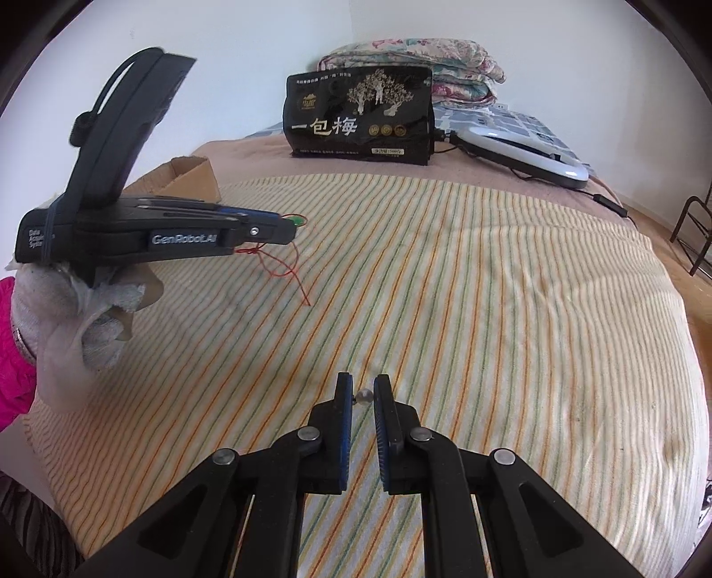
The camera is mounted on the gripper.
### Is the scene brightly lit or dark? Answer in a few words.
Brightly lit

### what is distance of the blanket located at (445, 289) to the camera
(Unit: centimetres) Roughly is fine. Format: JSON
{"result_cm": 19}

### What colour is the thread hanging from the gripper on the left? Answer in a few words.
Red

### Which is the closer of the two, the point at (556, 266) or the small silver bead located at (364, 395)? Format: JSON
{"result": "small silver bead located at (364, 395)"}

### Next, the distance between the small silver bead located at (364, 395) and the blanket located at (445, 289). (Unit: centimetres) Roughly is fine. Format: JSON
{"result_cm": 9}

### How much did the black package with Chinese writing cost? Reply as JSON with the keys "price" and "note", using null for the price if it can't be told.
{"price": null, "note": "The photo doesn't show what the package cost."}

